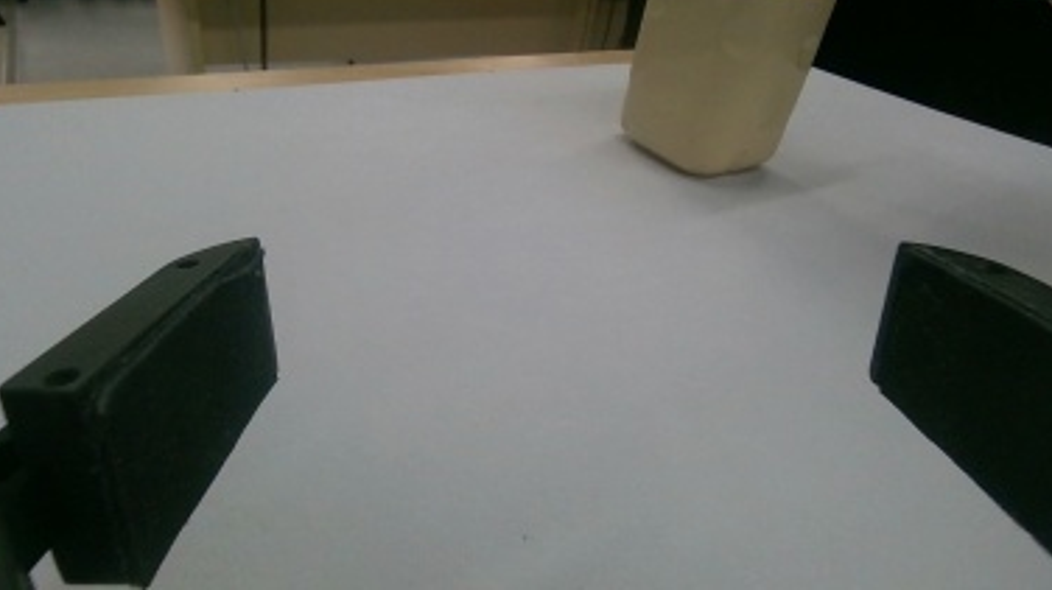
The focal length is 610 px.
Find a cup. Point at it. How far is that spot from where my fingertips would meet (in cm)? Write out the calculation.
Where the fingertips would meet: pixel (563, 265), depth ≈ 11.2 cm
Cup: pixel (734, 23), depth ≈ 32.1 cm
Ahead = object depth - fingertip depth = 32.1 - 11.2 = 20.9 cm
Right of the fingertips ≈ 10.9 cm
Down from the fingertips ≈ -12.5 cm
Straight-line distance = √(ahead² + right² + down²) = √(20.9² + 10.9² + (-12.5)²) = 26.7 cm
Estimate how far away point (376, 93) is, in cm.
42.5
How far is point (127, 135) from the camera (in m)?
0.323
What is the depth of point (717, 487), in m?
0.184
